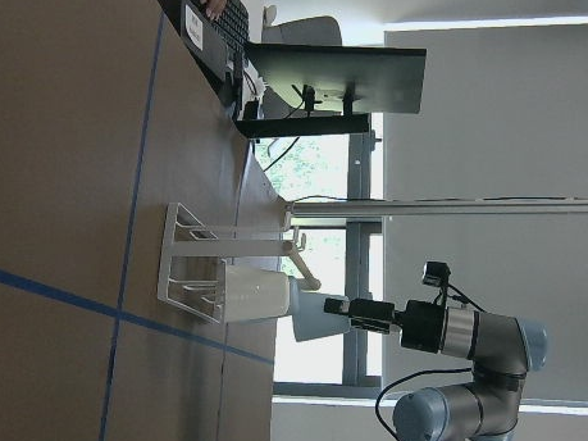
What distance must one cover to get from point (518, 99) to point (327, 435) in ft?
5.74

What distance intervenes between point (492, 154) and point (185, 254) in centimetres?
224.2

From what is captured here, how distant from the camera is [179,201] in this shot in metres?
0.85

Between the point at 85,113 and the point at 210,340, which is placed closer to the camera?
the point at 85,113

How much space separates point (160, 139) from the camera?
79.0 cm

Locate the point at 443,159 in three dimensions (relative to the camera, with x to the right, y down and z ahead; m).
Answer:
(0.702, -0.285, 2.768)

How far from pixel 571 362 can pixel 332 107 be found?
169.1 centimetres

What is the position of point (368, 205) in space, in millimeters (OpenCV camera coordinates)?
(184, -36, 1465)

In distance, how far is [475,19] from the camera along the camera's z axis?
9.373 ft

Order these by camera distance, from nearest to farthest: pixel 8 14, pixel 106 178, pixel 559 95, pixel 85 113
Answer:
1. pixel 8 14
2. pixel 85 113
3. pixel 106 178
4. pixel 559 95

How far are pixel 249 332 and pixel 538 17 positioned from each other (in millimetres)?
2352

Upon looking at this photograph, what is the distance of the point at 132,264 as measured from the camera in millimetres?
709

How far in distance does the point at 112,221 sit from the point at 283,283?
0.23 m

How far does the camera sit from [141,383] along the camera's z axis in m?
0.73

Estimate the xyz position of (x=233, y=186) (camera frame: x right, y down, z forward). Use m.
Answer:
(-0.110, -0.062, 1.099)

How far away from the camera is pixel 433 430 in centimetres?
74.7

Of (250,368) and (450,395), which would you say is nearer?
(450,395)

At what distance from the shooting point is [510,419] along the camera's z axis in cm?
83.7

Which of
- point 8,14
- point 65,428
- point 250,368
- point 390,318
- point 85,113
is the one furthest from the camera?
point 250,368

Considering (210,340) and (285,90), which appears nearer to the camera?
(210,340)

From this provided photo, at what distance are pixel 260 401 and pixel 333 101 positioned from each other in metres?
0.68

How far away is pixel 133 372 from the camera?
27.78 inches

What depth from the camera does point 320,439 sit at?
239.2cm
